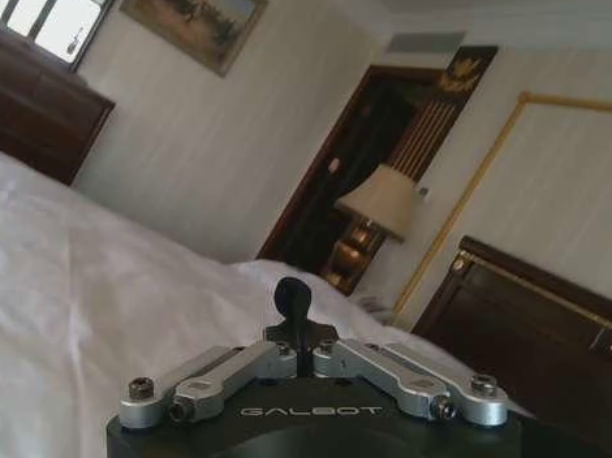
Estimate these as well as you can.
In this picture, how far from the camera is pixel column 63, row 14? That's 9.6 feet.
Pixel column 341, row 107 vs pixel column 524, row 55: is the first one nearer the camera? (yes/no) No
Given 11 feet, is the dark headboard located at column 552, row 327 nearer the camera than that? (yes/no) Yes
